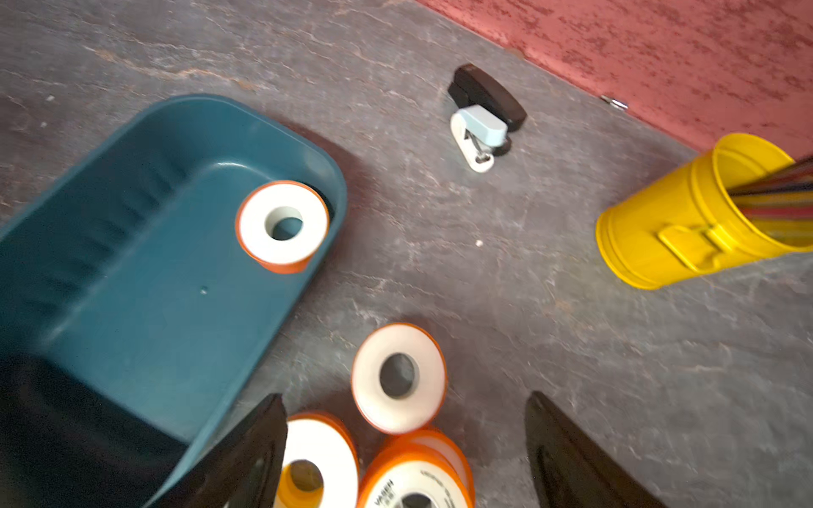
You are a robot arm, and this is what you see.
**Question:** Which way should the camera pan to push the pen cup at (673, 220) out of the frame as quickly as possible: right or left?
**Answer:** left

**Question:** If this image loads line by line from the top down, which of the orange roll at (398, 378) or the stapler at (484, 114) appears on screen first?
**Answer:** the stapler

**Question:** To centre the blue storage box at (131, 308) by trimming the frame, which side should I trim, right or left?
**Answer:** right

**Question:** Reading the photo as a north-up map, which of the stapler at (484, 114) or the orange roll at (398, 378) would you reach first when walking in from its southern edge?
**Answer:** the orange roll

**Question:** In a left-right mirrored copy of the photo, which side of the orange roll at (398, 378) is the pen cup at (673, 220) on, left or right?
**Answer:** left

